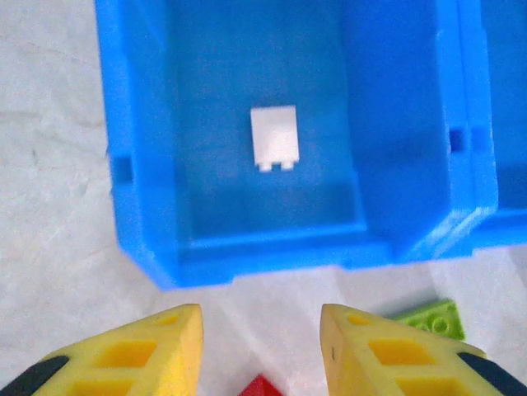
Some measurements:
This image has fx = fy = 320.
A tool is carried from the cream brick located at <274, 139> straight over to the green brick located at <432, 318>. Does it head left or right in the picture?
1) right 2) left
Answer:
1
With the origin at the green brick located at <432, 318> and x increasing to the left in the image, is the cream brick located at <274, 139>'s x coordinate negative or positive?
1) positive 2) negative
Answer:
1
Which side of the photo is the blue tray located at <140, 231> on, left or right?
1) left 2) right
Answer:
1
